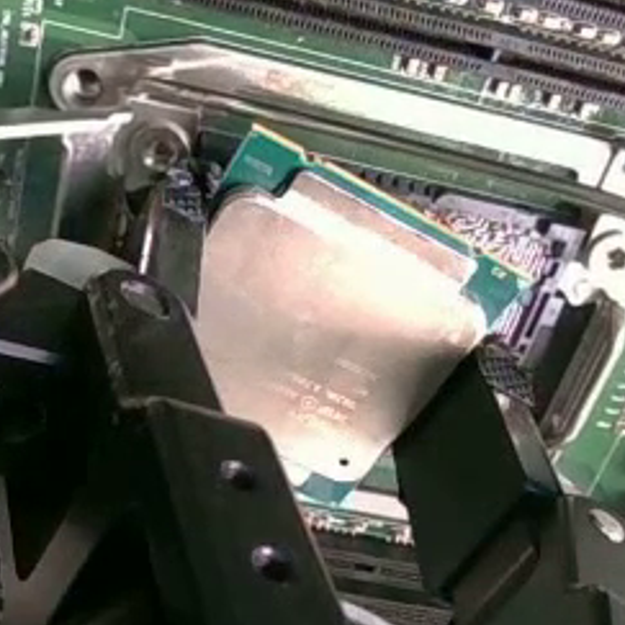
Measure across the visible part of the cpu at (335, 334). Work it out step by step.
Real size ≈ 4.0 cm
Edge pixels: (204, 253), (431, 394)
Size in pixels = √((431 - 204)² + (394 - 253)²) = 267 px
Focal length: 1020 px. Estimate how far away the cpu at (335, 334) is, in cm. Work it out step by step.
Depth = focal length · real size / size in pixels = 1020 · 4.0 / 267 = 15.3 cm
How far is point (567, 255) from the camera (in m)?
0.155
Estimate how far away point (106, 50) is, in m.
0.140
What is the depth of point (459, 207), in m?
0.151
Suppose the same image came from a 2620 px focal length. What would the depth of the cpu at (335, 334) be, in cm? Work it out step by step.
Depth = focal length · real size / size in pixels = 2620 · 4.0 / 267 = 39.3 cm
